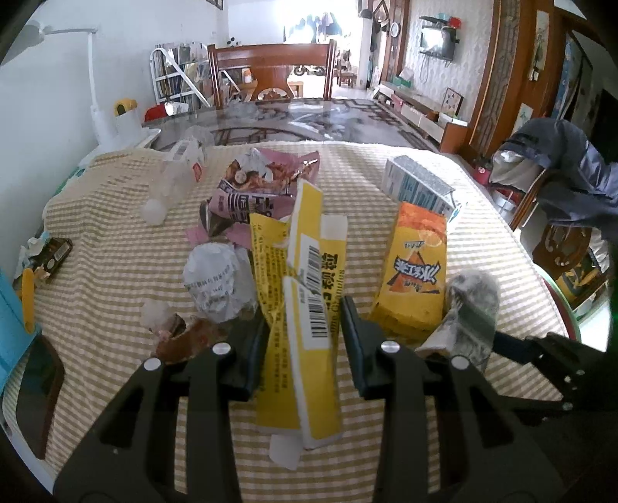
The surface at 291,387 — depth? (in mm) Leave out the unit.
85

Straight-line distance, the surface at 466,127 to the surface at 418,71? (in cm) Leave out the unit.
140.4

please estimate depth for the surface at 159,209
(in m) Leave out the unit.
0.246

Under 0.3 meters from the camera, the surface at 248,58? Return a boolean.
false

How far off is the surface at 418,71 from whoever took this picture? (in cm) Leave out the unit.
257.1

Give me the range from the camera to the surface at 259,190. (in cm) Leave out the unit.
20.5

